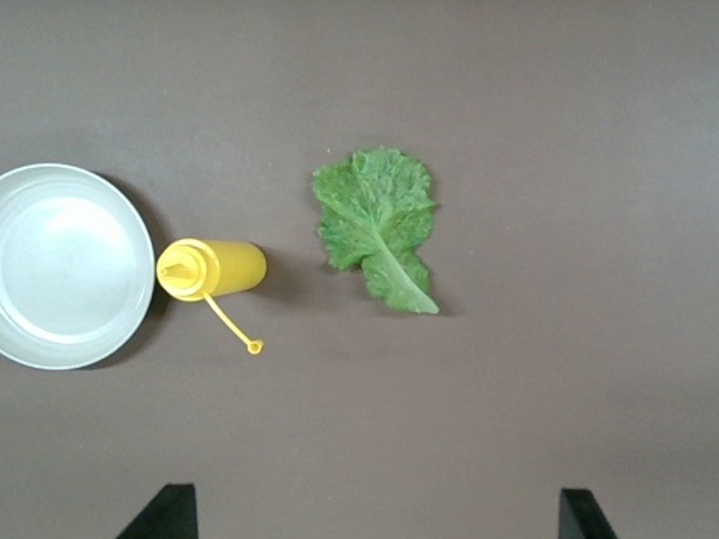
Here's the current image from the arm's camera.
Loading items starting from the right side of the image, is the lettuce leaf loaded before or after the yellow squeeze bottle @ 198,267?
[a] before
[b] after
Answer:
[a]
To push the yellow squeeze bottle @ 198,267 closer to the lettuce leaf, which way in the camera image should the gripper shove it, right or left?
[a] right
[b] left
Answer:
[a]
